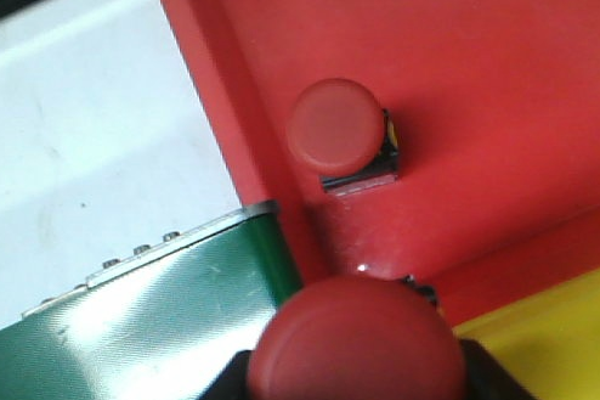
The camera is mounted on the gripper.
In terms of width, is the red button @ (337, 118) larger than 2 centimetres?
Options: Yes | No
Yes
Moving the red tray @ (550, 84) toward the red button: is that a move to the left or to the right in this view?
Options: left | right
left
